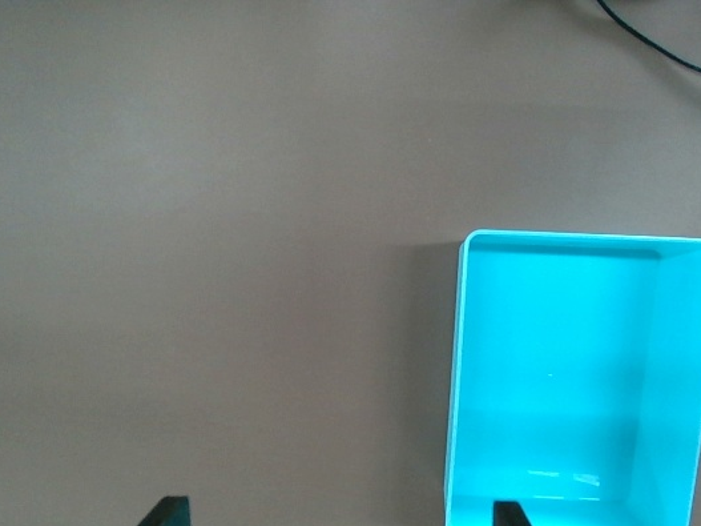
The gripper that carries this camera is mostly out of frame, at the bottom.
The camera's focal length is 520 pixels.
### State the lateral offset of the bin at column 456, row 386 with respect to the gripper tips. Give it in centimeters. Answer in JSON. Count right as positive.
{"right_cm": 8.9}

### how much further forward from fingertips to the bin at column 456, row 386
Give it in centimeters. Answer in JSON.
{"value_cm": 33.1}

